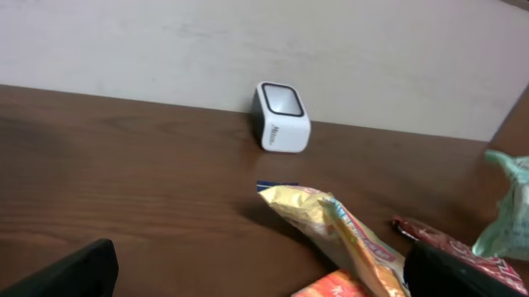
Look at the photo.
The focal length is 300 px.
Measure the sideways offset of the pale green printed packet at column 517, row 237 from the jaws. 163 mm to the right.
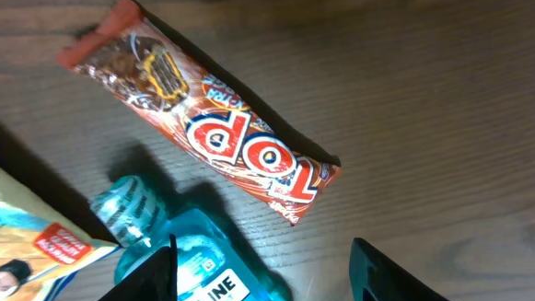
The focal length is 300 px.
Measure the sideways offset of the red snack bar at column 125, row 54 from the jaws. 70 mm to the left.
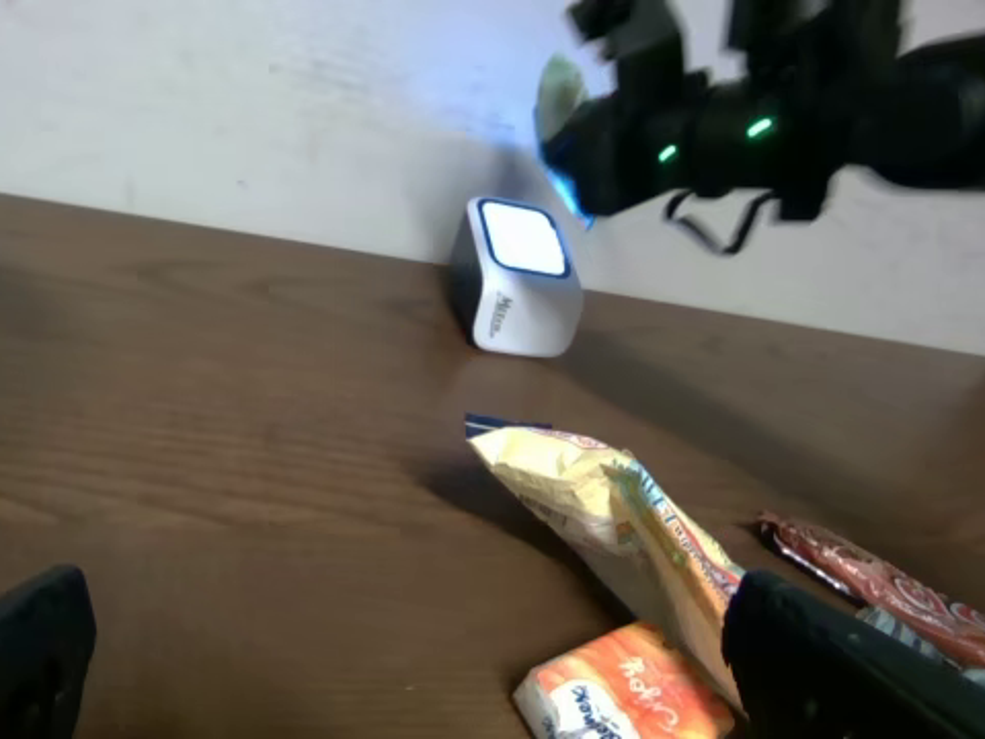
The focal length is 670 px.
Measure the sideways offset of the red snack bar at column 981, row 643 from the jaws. 314 mm to the right.
